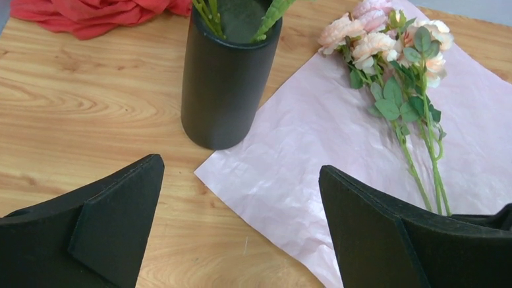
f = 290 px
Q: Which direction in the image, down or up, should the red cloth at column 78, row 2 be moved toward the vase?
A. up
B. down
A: B
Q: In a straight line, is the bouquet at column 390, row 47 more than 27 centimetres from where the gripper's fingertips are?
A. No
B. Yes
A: B
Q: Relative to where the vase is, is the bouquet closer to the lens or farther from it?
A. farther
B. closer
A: A
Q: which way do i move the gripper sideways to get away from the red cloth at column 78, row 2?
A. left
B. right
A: B
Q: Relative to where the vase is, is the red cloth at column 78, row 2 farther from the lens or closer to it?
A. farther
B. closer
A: A
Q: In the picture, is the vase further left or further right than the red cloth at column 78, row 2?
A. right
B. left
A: A
